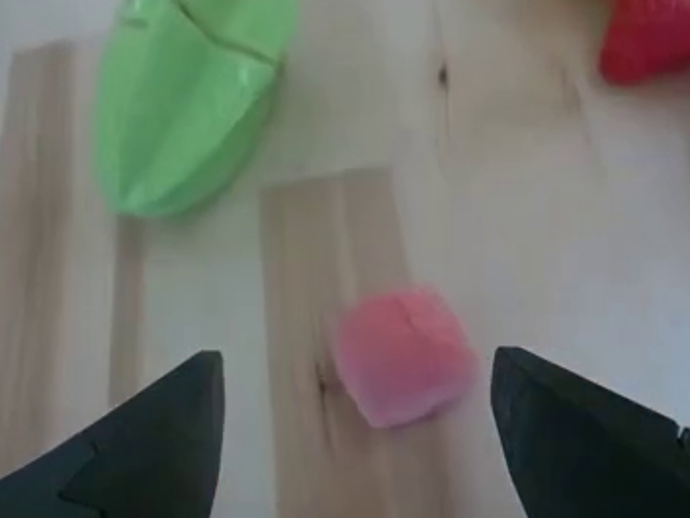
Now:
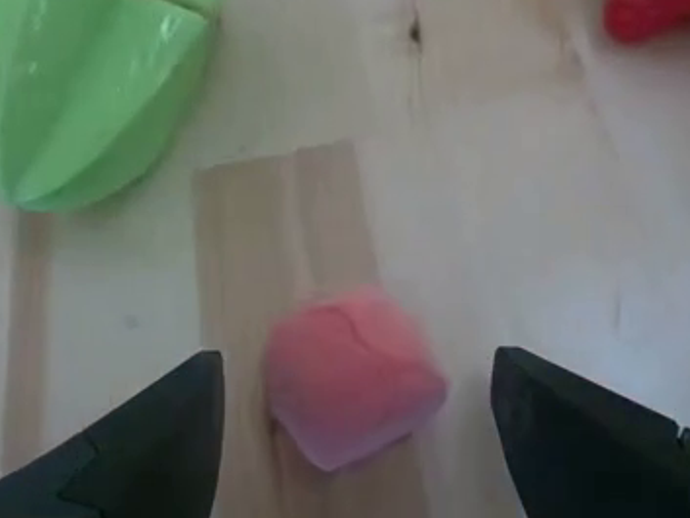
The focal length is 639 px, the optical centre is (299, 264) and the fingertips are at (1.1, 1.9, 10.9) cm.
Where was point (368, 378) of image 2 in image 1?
[416, 354]
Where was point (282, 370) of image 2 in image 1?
[347, 347]
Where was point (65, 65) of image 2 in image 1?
[165, 104]
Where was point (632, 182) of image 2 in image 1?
[620, 202]
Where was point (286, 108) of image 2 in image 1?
[334, 136]
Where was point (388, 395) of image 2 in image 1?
[431, 369]
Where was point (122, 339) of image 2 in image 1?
[203, 323]
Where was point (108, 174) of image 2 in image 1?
[195, 189]
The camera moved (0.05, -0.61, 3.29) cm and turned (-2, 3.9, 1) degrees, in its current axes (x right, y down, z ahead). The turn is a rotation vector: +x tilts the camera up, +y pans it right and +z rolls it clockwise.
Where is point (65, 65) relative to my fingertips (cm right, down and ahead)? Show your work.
Match in image 1: (165, 104)
Lens distortion: small
With the camera's turn undone = (165, 104) rotated by (2, -3.9, -1) degrees = (114, 80)
Disparity in x = 114 − 65 = 49 px
Pixels from centre = 114 − 299 = -185 px
Depth = (focal length × move right − pixels from centre × move ahead) ÷ disparity = (639 × 0.05 − (-185) × 3.29) ÷ 49 = (31.95 − (-608.65)) ÷ 49 = 640.6 ÷ 49 = 13.1 cm
Right of the camera = (x − centre x) × depth ÷ focal length = (65 − 299) × 13.1 ÷ 639 = -4.8 cm
Down from the camera = (y − centre y) × depth ÷ focal length = (65 − 264) × 13.1 ÷ 639 = -4.1 cm
Offset = (right, down, depth) − fingertips = (-4.8, -4.1, 13.1) − (1.1, 1.9, 10.9) = (-5.9, -6.0, 2.2) cm
If I closed now, would that point be between the fingertips? no
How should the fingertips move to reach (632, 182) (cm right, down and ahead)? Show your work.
Match in image 1: (620, 202)
Lens distortion: small
With the camera's turn undone = (620, 202) rotated by (2, -3.9, -1) degrees = (567, 177)
Disparity in x = 567 − 632 = -65 px
Pixels from centre = 567 − 299 = 268 px
Depth = (focal length × move right − pixels from centre × move ahead) ÷ disparity = (639 × 0.05 − 268 × 3.29) ÷ (-65) = (31.95 − 881.72) ÷ (-65) = -849.77 ÷ (-65) = 13.1 cm
Right of the camera = (x − centre x) × depth ÷ focal length = (632 − 299) × 13.1 ÷ 639 = 6.8 cm
Down from the camera = (y − centre y) × depth ÷ focal length = (182 − 264) × 13.1 ÷ 639 = -1.7 cm
Offset = (right, down, depth) − fingertips = (6.8, -1.7, 13.1) − (1.1, 1.9, 10.9) = (5.7, -3.6, 2.2) cm
If I closed now, would that point be between the fingertips? no
